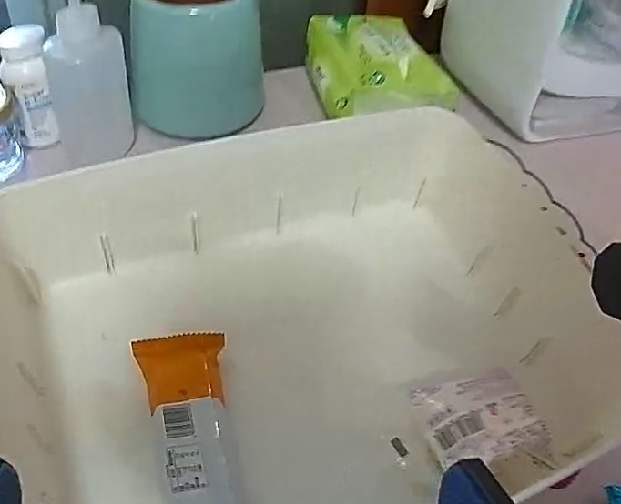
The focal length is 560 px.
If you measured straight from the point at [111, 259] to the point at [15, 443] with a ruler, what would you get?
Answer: Roughly 15.7 centimetres.
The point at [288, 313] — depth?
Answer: Roughly 34.9 centimetres.
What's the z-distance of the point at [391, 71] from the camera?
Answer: Roughly 43.6 centimetres.
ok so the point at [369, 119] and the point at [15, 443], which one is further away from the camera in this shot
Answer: The point at [369, 119].
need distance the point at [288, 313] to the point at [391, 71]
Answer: Roughly 21.9 centimetres.
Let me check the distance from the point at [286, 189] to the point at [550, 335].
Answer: Roughly 19.2 centimetres.
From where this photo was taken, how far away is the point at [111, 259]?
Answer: Roughly 34.2 centimetres.
